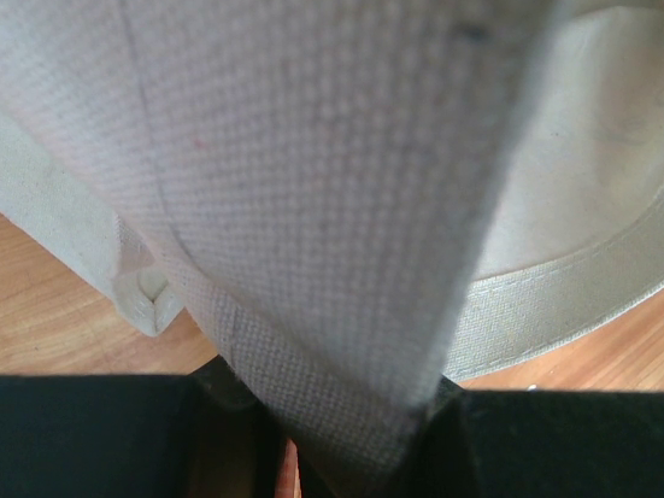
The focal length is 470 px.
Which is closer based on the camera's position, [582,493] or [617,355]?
[582,493]

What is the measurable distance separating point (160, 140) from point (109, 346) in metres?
0.161

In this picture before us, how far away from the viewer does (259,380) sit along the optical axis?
72mm

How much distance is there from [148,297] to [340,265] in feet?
0.543

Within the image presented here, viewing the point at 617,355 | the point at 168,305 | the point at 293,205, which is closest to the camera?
the point at 293,205

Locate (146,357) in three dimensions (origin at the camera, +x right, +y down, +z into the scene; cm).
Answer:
(-8.0, 4.7, 20.2)

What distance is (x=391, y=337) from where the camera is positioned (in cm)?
5.6

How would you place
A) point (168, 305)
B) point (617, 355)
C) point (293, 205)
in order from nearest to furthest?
1. point (293, 205)
2. point (168, 305)
3. point (617, 355)

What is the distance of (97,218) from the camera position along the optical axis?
19.3cm

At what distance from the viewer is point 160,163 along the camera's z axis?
0.066 m

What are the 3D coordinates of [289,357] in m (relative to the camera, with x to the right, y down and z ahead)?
(-0.006, 0.016, 0.070)

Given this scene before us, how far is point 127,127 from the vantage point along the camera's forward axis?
0.067 metres

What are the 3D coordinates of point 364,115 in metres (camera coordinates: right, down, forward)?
(0.003, -0.013, 0.045)

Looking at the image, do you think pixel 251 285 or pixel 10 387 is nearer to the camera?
pixel 10 387

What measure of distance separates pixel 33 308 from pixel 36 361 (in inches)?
0.86

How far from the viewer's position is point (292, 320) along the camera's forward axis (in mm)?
64

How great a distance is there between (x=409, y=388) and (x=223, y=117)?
4.0 centimetres

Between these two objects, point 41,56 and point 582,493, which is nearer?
point 582,493

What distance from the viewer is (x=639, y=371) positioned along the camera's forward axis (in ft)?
0.919

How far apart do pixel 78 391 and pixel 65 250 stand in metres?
0.180

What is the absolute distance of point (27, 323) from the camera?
0.189 meters

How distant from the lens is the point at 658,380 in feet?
0.935
